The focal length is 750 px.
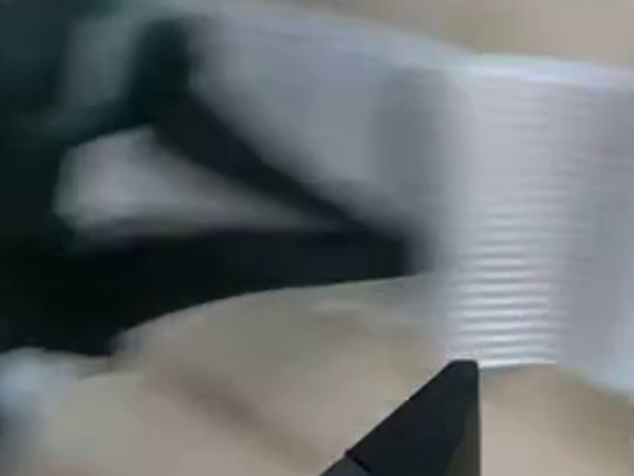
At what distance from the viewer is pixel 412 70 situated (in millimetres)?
187

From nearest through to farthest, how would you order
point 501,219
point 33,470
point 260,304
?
point 501,219 → point 260,304 → point 33,470

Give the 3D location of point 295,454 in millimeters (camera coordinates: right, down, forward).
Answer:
(-6, 66, 232)

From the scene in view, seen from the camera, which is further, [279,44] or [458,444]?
[279,44]

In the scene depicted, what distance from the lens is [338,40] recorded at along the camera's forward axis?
19.6cm

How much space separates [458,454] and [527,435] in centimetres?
12.4

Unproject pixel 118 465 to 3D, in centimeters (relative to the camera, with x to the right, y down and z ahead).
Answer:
(-6.5, 7.8, 27.2)

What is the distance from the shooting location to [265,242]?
17.0cm

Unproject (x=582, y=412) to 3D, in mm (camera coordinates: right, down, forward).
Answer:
(68, 45, 180)

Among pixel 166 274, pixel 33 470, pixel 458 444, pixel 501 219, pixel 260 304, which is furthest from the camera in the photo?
pixel 33 470

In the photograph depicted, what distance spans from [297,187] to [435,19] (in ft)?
0.175

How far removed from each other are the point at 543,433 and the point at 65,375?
0.547 ft

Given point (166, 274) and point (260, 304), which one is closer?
point (166, 274)

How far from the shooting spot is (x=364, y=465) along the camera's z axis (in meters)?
0.073

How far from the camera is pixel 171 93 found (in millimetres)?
157

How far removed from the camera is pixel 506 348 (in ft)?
0.617

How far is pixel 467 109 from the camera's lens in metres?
0.181

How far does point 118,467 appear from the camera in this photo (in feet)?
0.894

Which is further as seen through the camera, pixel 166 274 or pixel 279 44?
pixel 279 44

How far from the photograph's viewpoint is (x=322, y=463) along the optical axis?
8.94 inches

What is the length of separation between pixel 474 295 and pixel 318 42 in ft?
0.252

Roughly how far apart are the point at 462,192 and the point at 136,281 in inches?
3.13

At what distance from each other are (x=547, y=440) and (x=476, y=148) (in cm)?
7.9
